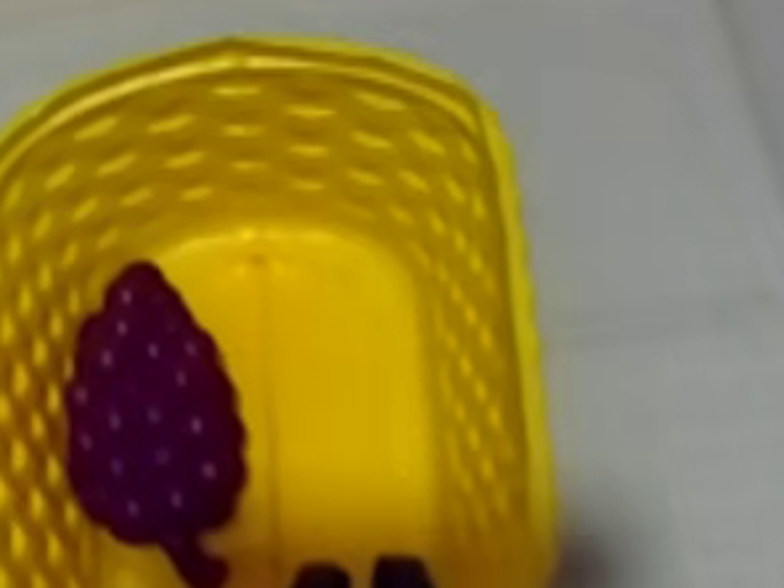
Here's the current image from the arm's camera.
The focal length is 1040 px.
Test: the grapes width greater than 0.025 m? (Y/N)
Y
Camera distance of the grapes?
0.342 m
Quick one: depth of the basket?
0.299 m
